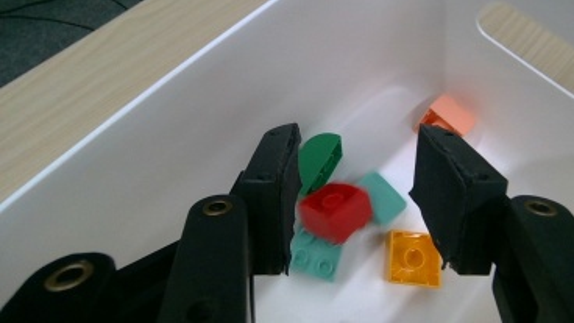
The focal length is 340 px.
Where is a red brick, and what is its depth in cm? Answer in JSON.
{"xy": [336, 209], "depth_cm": 19.6}
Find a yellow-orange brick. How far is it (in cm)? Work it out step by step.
Location: (414, 258)
Edges: (413, 233), (413, 284)
Apparent span = 284 − 233 = 51 px
Actual span ≈ 3.1 cm
Distance = focal length × actual span ÷ apparent span = 340 × 3.1 ÷ 51 = 20.7 cm
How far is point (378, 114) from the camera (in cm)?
27.0
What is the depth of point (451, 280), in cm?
22.6
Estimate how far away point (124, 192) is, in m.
0.134
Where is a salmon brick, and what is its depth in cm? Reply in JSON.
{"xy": [451, 114], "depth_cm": 24.2}
